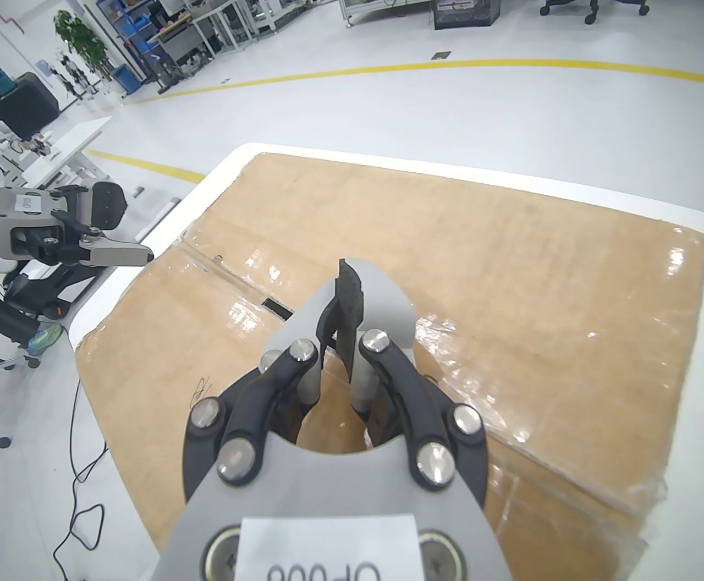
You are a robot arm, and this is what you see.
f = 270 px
Question: Camera distance of the spot at pixel x=361, y=229?
Answer: 6.3 inches

Question: What's the depth to the spot at pixel x=257, y=230?
Answer: 7.8 inches

Question: How far into the scene is the spot at pixel x=168, y=155, counting from the camera?
Answer: 98.3 inches

Question: Let me know the depth of the spot at pixel x=83, y=65.
Answer: 161.0 inches

